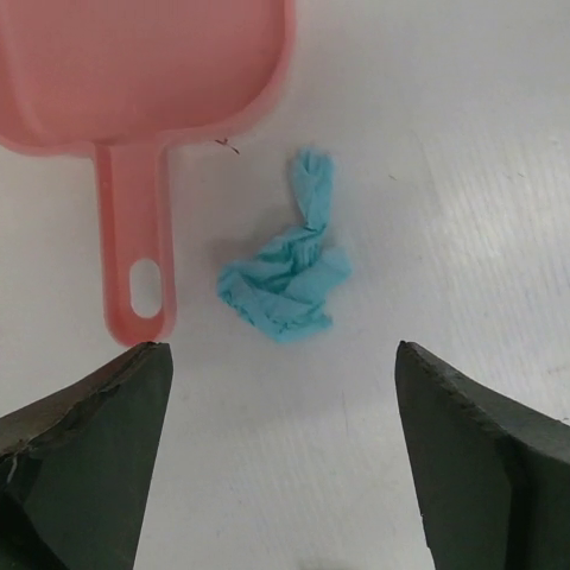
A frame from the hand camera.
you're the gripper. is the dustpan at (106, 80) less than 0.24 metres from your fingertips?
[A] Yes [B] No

[A] Yes

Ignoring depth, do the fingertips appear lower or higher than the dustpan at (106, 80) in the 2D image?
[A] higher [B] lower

[B] lower

